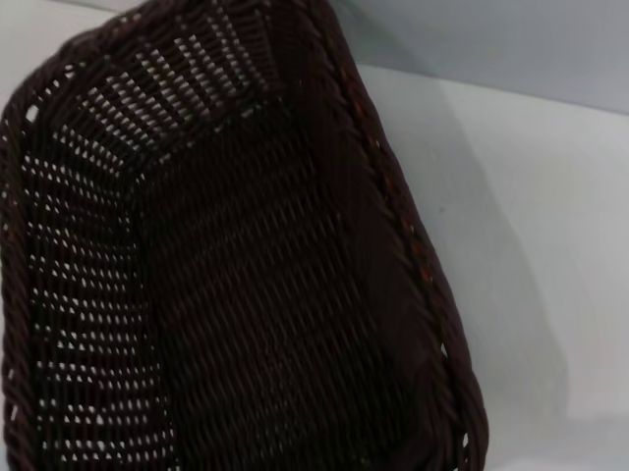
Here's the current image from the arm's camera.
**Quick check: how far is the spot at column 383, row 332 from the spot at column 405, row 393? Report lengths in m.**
roughly 0.034 meters

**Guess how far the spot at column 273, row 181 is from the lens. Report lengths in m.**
roughly 0.390 meters

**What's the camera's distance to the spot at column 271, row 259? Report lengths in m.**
roughly 0.369 meters

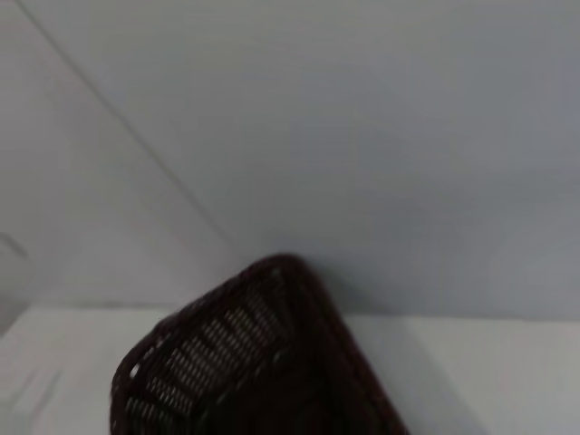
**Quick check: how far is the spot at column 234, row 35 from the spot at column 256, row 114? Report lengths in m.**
roughly 0.055 meters

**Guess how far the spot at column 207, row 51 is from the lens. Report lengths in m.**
roughly 0.313 meters

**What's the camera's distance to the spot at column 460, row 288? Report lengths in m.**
roughly 0.432 meters

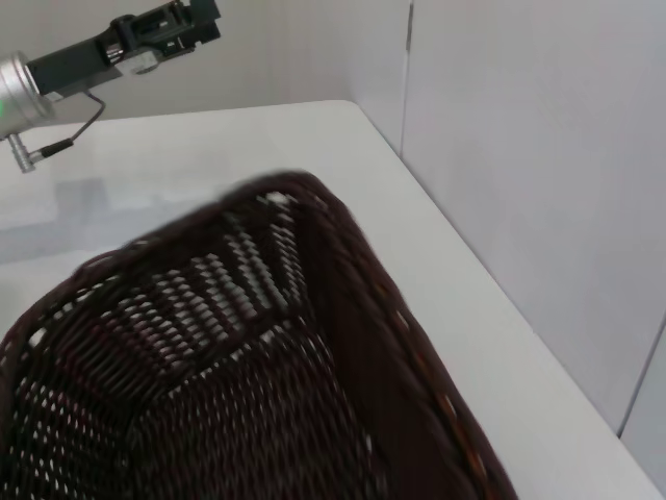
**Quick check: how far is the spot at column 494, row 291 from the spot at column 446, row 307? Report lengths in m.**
roughly 0.044 meters

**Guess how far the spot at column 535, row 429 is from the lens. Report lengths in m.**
roughly 0.421 meters

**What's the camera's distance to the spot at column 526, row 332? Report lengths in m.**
roughly 0.489 meters

